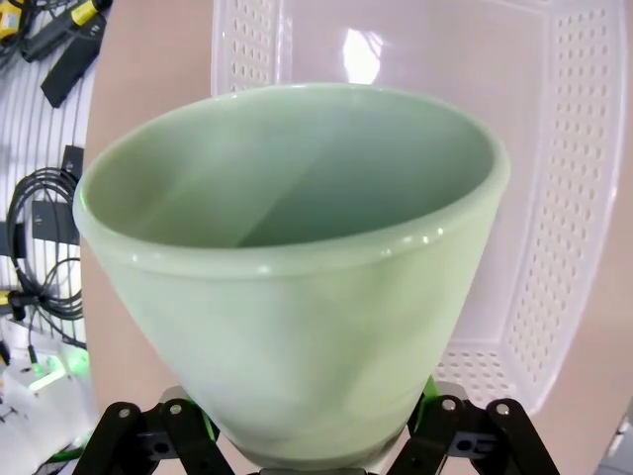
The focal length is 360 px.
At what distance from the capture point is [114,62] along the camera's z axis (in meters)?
0.258

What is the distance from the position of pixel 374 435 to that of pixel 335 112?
98 millimetres

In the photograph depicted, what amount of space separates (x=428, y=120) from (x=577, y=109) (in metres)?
0.161

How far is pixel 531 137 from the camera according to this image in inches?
9.22

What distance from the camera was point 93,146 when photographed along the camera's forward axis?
27.3 cm

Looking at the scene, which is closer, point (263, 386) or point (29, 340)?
point (263, 386)

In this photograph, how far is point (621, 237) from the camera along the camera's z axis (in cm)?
23.6

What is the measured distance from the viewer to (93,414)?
0.496 meters

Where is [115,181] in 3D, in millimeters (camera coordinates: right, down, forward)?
(-51, -17, 80)

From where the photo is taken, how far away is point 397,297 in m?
0.054

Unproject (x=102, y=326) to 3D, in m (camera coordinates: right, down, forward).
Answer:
(-0.210, 0.074, 0.301)

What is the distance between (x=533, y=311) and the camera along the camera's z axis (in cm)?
22.4

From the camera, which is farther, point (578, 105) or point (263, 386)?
point (578, 105)

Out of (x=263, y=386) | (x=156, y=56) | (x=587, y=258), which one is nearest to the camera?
(x=263, y=386)

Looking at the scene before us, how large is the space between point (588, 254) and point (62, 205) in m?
0.590

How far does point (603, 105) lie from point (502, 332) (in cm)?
19.1

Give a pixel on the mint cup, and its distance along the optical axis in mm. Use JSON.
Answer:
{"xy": [287, 296], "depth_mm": 49}

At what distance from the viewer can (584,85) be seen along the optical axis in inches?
6.14
